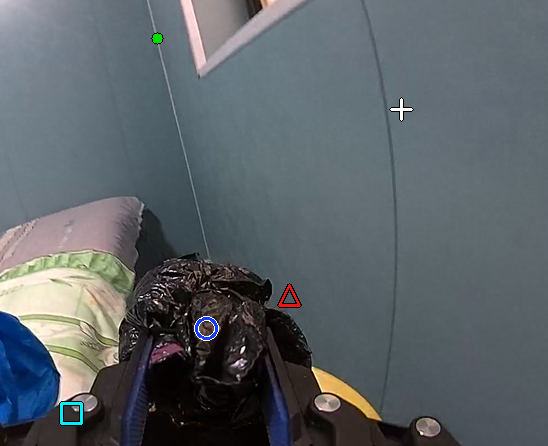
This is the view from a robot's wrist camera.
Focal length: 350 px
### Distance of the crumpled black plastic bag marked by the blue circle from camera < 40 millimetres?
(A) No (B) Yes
A

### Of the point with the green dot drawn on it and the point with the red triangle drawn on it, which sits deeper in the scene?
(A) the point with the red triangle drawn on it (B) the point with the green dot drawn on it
B

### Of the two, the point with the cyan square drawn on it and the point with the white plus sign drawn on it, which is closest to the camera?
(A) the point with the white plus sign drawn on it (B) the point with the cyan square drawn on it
B

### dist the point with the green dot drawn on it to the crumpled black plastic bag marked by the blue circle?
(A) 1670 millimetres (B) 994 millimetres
A

